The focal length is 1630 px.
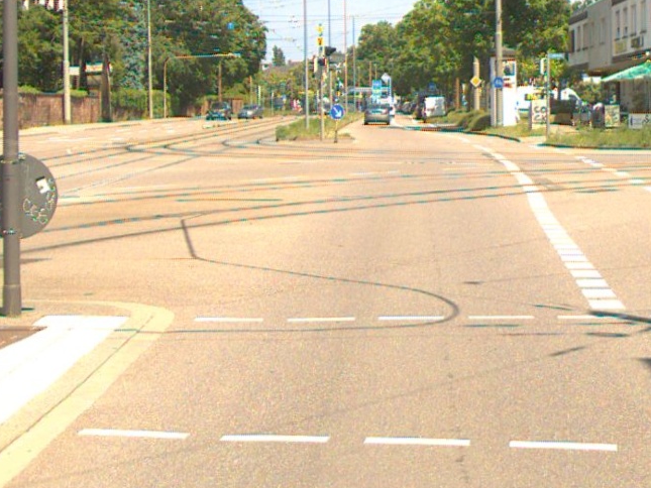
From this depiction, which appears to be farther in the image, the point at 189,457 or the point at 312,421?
the point at 312,421

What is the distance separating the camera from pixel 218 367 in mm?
9826

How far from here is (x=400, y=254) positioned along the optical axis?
54.3 ft

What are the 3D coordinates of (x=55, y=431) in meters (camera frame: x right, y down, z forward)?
(-1.29, 0.85, 8.03)

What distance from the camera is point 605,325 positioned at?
447 inches

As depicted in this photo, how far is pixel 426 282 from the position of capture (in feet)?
46.2

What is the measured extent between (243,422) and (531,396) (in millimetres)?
1615

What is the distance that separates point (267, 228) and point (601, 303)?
8.32 m

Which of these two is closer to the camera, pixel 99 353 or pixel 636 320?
pixel 99 353

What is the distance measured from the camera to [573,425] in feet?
26.4

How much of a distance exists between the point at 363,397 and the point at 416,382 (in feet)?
1.74

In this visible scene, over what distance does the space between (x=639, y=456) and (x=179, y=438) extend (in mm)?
2131

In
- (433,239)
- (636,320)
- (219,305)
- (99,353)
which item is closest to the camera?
(99,353)

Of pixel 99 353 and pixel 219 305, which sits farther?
pixel 219 305

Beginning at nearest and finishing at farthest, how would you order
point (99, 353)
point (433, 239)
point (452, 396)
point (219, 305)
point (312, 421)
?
1. point (312, 421)
2. point (452, 396)
3. point (99, 353)
4. point (219, 305)
5. point (433, 239)

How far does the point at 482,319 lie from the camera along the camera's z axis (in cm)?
1166

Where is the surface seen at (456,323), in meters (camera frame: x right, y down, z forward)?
(0.94, 0.53, 11.62)

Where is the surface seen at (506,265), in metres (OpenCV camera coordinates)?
(1.70, 0.20, 15.24)

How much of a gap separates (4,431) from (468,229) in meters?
12.3

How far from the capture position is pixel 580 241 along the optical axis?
1774cm

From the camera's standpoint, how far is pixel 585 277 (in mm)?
14183

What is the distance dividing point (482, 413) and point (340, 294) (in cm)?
508

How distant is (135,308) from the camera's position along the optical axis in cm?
1242
